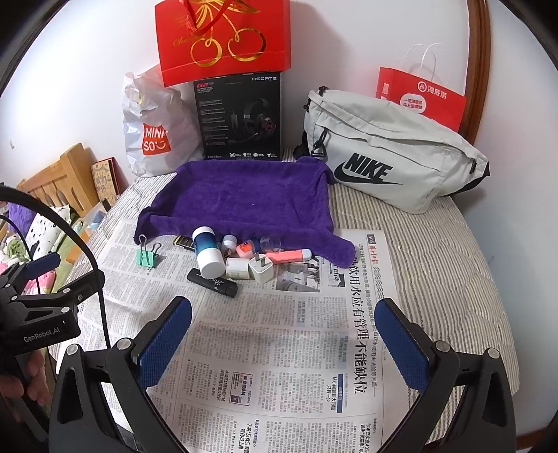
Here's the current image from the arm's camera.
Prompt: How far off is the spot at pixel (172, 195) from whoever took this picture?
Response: Roughly 16.2 inches.

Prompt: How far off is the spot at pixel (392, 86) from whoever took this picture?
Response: Roughly 13.8 inches.

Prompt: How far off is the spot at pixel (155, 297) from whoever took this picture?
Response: Roughly 10.6 inches.

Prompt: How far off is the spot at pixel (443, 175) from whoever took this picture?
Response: Roughly 12.2 inches.

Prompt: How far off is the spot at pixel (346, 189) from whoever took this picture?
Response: Roughly 17.7 inches.

